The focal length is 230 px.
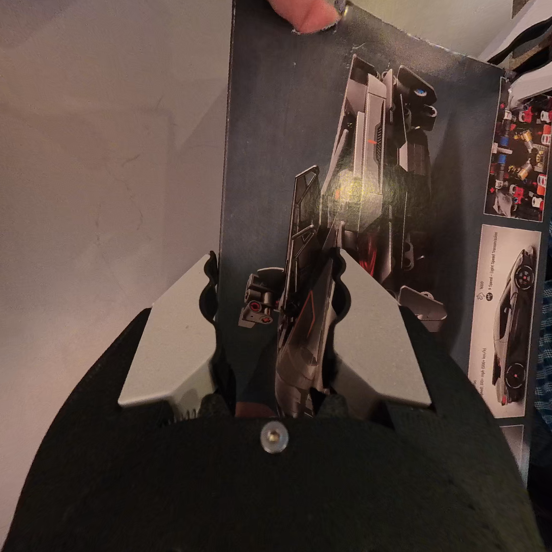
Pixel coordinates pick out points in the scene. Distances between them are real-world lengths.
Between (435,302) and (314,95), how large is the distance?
159 millimetres

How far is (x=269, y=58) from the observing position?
0.132m

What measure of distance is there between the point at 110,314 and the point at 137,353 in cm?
13.9

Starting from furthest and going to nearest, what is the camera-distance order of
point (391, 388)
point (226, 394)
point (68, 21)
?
point (68, 21) → point (226, 394) → point (391, 388)

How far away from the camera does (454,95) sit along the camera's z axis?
163 millimetres

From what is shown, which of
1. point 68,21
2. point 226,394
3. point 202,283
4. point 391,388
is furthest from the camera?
point 68,21

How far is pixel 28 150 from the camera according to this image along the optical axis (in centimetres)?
16.4

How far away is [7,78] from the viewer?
0.160m

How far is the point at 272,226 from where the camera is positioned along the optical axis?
0.135 m

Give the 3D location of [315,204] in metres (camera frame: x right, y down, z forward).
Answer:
(0.024, -0.044, 0.142)

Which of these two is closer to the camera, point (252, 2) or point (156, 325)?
point (156, 325)

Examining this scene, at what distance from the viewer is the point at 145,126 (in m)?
0.181

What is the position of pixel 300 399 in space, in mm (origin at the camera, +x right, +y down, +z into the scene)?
(15, 73, 137)

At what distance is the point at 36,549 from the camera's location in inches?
1.52

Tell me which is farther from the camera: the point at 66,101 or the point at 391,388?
the point at 66,101

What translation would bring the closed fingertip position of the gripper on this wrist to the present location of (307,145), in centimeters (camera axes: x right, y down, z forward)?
(1.9, -6.4, -1.2)

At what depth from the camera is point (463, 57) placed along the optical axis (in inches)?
6.41

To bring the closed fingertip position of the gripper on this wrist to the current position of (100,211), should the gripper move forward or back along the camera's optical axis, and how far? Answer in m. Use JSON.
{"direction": "forward", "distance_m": 0.024}

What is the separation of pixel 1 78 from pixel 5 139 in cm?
4.1

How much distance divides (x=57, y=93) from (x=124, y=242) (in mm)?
114

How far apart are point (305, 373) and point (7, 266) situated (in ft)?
0.720

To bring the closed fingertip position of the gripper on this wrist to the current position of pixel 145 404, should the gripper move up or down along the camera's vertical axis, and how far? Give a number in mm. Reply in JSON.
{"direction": "down", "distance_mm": 48}

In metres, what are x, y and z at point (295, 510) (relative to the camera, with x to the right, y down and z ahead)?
(0.003, 0.040, 0.040)

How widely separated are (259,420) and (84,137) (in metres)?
0.228

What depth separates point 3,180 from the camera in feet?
0.531

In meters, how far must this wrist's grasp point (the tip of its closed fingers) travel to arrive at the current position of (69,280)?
0.157

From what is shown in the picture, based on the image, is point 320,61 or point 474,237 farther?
point 474,237
